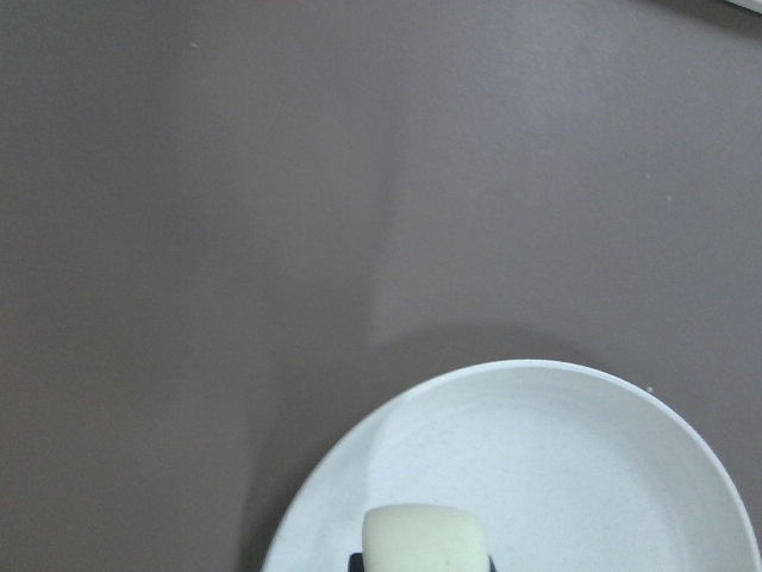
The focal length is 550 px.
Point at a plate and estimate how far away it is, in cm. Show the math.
Pixel: (584, 476)
Edge pixels: (318, 465), (720, 465)
Size in pixels = 720 - 318 = 402 px
True size ~ 16.8 cm
Distance = focal length * true size / size in pixels = 550 * 16.8 / 402 = 23.0 cm
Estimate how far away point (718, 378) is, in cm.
25.5
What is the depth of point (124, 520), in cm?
21.5
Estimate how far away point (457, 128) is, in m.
0.248
